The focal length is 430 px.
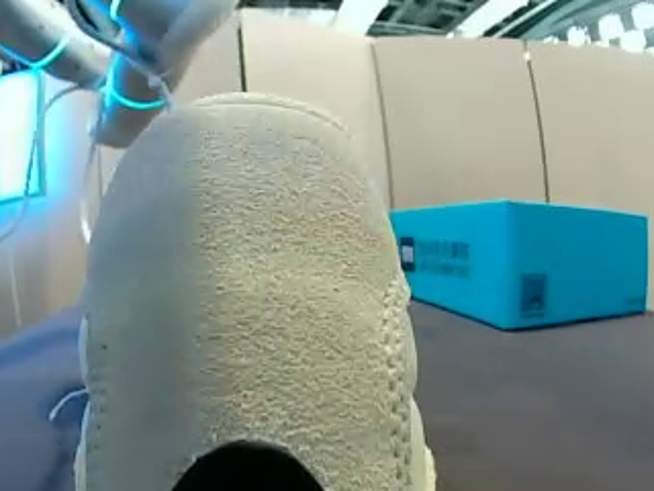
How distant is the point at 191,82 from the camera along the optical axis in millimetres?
1692

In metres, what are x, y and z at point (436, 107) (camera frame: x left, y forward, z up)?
(-0.537, 1.981, 0.682)

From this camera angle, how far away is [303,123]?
3.54 inches

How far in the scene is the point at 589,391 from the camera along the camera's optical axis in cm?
25.8

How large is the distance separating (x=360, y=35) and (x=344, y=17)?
2.83 meters

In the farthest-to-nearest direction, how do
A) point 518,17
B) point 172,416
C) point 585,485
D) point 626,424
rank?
1. point 518,17
2. point 626,424
3. point 585,485
4. point 172,416

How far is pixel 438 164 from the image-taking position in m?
1.99

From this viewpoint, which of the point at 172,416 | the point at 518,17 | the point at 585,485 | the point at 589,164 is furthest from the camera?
the point at 518,17

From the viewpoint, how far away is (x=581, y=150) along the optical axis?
1.88m

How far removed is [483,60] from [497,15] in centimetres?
285.2

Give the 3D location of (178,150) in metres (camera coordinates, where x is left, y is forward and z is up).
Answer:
(0.029, 0.082, 0.020)

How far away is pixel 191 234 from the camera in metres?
0.07

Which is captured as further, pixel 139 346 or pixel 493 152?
pixel 493 152

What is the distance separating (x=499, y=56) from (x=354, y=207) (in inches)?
89.77

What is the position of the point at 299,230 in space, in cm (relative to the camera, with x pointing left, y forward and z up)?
(0.5, 7.9, 0.3)

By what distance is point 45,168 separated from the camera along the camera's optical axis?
1.69 meters

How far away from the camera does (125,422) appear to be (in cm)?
6.3

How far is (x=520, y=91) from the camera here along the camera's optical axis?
76.16 inches

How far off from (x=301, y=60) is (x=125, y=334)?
6.307 feet

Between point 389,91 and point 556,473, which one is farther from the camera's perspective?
point 389,91

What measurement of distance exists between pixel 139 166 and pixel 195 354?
0.04 meters

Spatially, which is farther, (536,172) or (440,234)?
(536,172)

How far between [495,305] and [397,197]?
5.260 ft
